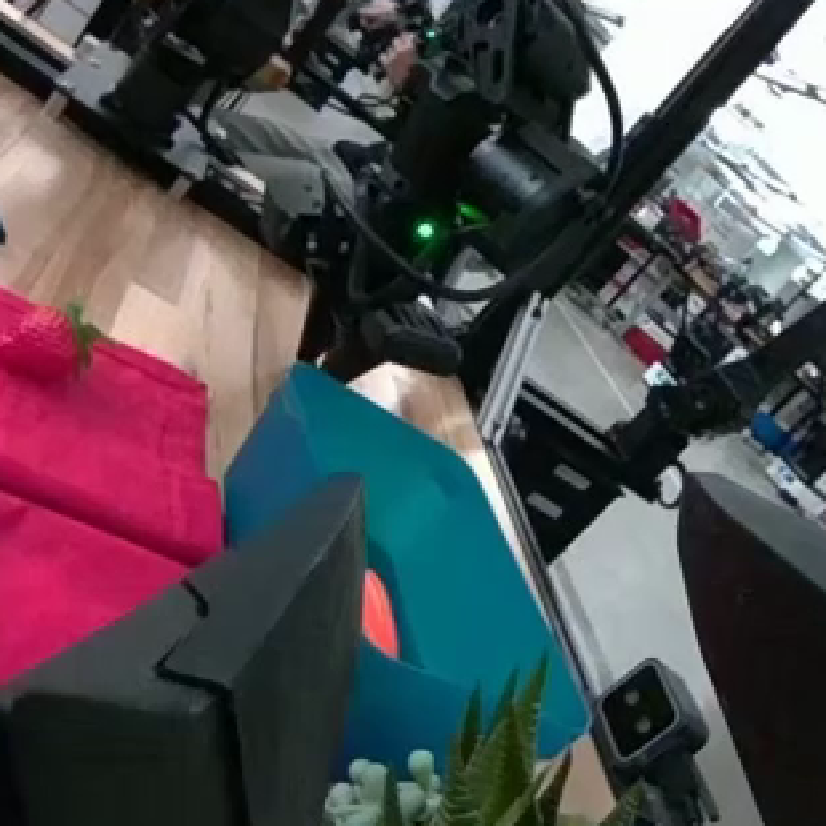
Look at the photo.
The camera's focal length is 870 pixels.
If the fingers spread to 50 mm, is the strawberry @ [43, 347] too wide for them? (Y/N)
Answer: N
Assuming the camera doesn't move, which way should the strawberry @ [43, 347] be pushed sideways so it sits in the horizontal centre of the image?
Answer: right
